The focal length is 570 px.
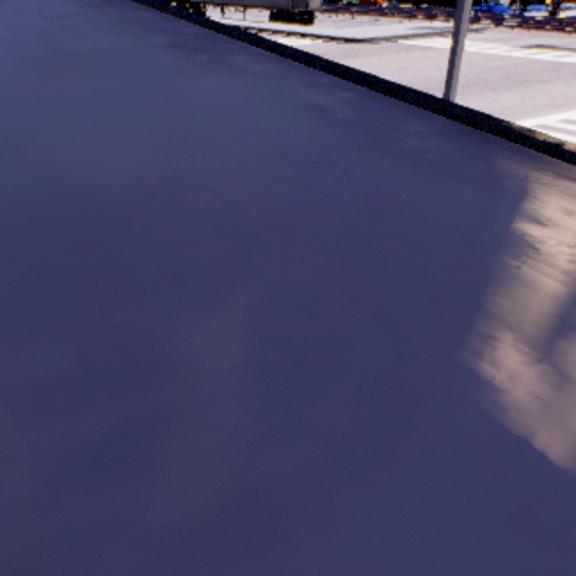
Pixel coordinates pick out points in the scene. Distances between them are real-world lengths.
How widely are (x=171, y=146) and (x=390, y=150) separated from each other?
50 centimetres

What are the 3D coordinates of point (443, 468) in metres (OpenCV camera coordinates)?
(0.16, 0.19, 0.57)

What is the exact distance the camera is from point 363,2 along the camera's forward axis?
200 ft

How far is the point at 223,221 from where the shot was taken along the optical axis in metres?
1.03

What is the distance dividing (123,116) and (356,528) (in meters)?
1.31

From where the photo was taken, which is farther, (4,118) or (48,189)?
(4,118)

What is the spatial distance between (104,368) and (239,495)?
0.25 meters

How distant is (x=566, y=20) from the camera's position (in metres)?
43.0

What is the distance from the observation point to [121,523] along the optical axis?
49 cm

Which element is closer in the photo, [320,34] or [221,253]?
[221,253]

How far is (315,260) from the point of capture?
3.05 ft

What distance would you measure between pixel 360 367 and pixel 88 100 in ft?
4.20

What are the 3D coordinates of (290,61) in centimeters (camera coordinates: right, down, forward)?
(0, -77, 214)

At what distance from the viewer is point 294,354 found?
0.72m

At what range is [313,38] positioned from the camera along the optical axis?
37591mm

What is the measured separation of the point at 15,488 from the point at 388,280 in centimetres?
60

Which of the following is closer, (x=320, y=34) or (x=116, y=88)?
(x=116, y=88)

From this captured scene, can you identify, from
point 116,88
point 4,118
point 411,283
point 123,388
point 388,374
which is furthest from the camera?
point 116,88

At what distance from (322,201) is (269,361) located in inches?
19.7

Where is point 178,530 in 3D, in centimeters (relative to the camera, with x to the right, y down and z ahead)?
(-10, 22, 48)

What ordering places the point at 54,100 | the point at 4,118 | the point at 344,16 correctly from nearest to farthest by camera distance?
the point at 4,118
the point at 54,100
the point at 344,16

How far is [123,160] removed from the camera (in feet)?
4.14

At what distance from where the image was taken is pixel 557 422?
640 mm
